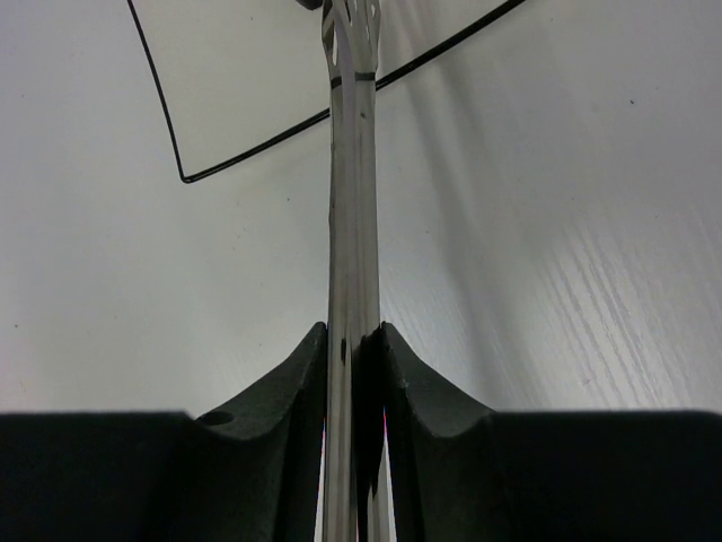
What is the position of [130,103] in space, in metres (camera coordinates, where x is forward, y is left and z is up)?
(0.268, 0.140, 0.103)

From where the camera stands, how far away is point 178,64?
0.814 feet

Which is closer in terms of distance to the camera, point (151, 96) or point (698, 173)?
point (698, 173)

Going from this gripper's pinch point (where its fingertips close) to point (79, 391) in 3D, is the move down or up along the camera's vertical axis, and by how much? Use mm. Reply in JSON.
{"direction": "down", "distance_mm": 64}

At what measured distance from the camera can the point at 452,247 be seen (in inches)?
8.16

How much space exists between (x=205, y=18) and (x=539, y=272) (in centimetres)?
21.8

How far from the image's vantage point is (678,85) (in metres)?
0.170

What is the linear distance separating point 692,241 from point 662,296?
24 mm

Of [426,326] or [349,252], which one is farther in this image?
[426,326]

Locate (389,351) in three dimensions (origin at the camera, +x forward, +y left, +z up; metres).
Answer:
(0.117, -0.008, -0.021)

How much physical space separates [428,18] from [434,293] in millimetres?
125

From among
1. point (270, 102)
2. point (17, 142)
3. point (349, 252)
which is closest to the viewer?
point (349, 252)

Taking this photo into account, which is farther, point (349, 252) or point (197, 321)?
point (197, 321)

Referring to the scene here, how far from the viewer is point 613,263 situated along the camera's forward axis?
0.604ft

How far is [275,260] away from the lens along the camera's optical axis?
0.242 meters

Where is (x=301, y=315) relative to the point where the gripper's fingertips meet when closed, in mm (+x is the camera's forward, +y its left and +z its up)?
(90, 29, -3)

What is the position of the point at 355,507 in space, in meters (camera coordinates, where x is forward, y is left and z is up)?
(0.115, 0.001, -0.062)

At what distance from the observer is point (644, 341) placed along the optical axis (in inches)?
7.19

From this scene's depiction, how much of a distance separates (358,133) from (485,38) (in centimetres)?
8.3

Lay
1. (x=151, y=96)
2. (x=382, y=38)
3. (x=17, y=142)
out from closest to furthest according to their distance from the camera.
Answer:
(x=382, y=38), (x=151, y=96), (x=17, y=142)

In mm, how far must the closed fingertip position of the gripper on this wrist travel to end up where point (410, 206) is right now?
87

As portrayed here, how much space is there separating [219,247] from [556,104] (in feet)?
0.614

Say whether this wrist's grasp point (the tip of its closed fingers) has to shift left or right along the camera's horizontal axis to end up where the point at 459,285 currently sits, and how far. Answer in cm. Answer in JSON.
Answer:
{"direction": "right", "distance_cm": 4.9}

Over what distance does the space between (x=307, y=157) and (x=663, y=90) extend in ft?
0.519

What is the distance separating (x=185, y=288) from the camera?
0.874 feet

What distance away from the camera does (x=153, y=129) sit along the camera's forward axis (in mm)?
263

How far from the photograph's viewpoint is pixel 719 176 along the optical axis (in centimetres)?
16.8
